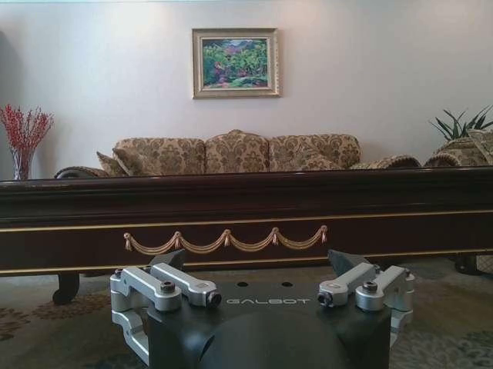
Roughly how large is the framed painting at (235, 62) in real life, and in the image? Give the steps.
Actual size ≈ 73.9 cm
Edges: (193, 63), (278, 62)
Apparent size = √((278 − 193)² + (63 − 62)²) = 85 px
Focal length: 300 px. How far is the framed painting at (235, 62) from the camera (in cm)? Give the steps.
Distance = focal length × actual size ÷ apparent size = 300 × 73.9 ÷ 85 = 260.8 cm
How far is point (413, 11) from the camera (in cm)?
270.1
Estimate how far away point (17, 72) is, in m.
2.56
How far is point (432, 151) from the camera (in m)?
2.63
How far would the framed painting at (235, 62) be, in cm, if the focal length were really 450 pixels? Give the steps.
Distance = focal length × actual size ÷ apparent size = 450 × 73.9 ÷ 85 = 391.2 cm
